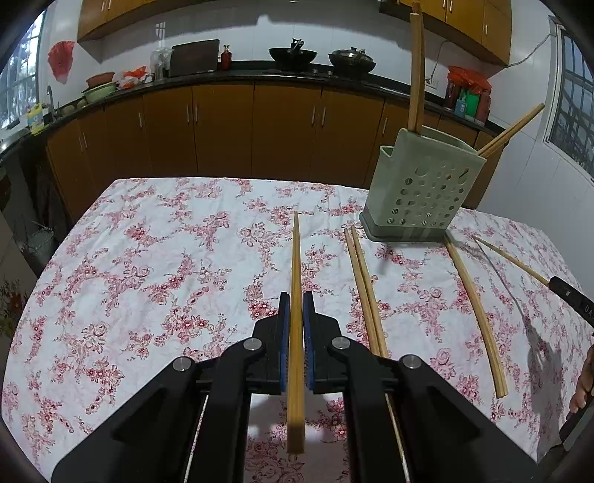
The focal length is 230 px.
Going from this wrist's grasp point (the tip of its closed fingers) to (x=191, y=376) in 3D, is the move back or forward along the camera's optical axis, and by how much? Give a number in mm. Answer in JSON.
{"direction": "back", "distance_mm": 73}

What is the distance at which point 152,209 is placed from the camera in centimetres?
28.2

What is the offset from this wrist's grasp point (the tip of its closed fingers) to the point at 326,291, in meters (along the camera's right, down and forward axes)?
(0.029, 0.014, 0.089)

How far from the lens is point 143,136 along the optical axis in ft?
3.923

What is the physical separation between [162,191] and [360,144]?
1.287 meters

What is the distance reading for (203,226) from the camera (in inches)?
10.52

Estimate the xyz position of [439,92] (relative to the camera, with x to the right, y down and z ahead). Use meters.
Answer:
(1.282, -1.329, 1.428)

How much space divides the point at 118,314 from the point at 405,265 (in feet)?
1.051

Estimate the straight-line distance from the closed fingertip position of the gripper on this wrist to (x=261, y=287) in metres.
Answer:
0.090

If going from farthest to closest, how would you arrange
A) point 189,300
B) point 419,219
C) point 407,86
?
point 407,86
point 419,219
point 189,300

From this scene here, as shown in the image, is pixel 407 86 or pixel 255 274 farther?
pixel 407 86

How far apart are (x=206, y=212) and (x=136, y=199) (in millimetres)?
138

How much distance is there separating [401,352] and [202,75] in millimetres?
1696

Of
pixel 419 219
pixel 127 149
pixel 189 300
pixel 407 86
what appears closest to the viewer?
pixel 189 300

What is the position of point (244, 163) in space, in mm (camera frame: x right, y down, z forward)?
(-334, -503, 1406)

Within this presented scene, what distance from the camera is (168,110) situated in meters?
1.102

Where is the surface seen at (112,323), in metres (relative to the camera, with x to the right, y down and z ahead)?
(-0.175, 0.078, 0.156)

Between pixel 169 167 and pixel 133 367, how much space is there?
5.230 feet

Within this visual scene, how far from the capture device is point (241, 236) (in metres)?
0.263

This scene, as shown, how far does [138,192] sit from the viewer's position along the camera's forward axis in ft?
1.024

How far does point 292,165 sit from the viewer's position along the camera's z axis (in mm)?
1425

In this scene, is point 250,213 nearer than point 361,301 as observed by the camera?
No

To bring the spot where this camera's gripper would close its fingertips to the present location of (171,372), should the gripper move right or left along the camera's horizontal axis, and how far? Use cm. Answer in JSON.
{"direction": "left", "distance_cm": 4.0}

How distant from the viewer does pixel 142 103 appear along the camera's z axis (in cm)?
103.1

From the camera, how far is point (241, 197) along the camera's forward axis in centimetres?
31.9

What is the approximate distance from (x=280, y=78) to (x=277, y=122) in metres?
0.275

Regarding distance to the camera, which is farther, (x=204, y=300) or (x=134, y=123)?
(x=134, y=123)
